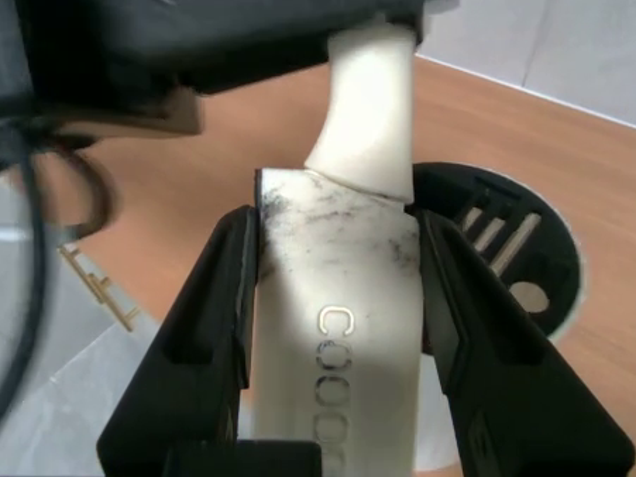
the point at (24, 442) z distance from camera ... 129.1 centimeters
estimated depth of the point at (432, 201) ... 29.7 centimeters
foreground pick, the point at (284, 249) vs the point at (241, 144) ... the point at (284, 249)
camera range to the point at (93, 321) ... 132.4 centimeters
